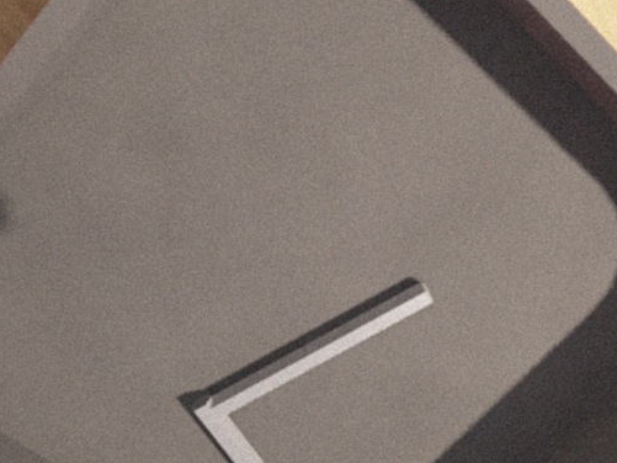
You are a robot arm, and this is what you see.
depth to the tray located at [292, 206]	18.1 centimeters
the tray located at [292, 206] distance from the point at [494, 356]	6.8 centimeters
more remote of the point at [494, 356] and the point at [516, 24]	the point at [494, 356]
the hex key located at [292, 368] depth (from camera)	19.0 centimeters
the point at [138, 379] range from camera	19.8 centimeters
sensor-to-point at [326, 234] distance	18.4 centimeters
